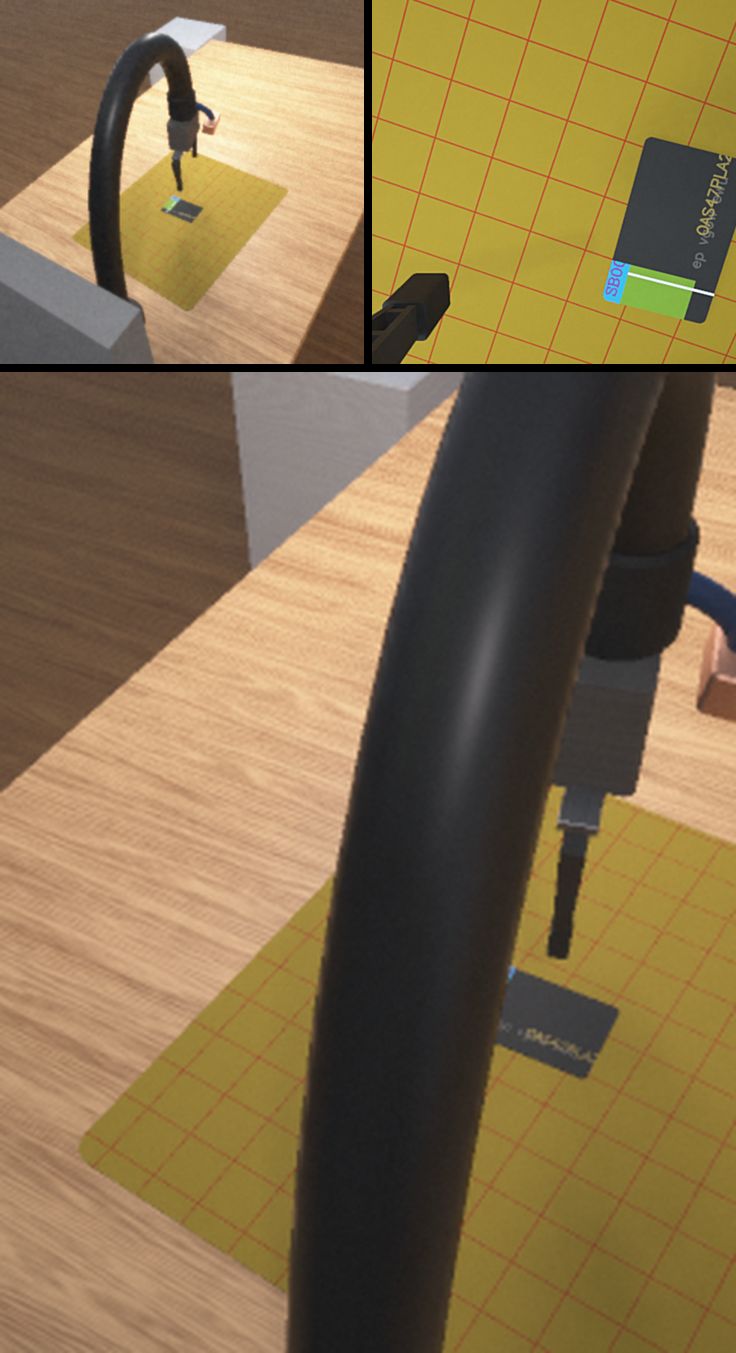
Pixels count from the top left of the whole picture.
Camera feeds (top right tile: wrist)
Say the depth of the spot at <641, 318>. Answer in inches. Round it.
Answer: 9 inches or so.
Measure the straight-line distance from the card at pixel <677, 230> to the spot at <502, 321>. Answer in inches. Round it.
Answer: Close to 4 inches.
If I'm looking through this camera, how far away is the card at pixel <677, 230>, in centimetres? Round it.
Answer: It's 21 centimetres away.
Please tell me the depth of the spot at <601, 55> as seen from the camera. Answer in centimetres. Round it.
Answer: It's roughly 20 centimetres from the lens.
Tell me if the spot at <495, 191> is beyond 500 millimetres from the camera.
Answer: No.
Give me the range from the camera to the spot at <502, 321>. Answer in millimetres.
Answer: About 234 millimetres from the camera.
